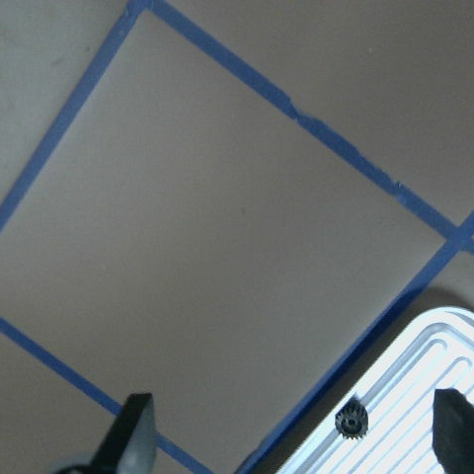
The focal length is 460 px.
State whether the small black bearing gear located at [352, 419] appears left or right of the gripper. That's right.
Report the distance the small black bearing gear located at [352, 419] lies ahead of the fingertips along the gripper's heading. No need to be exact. Approximately 5 in.
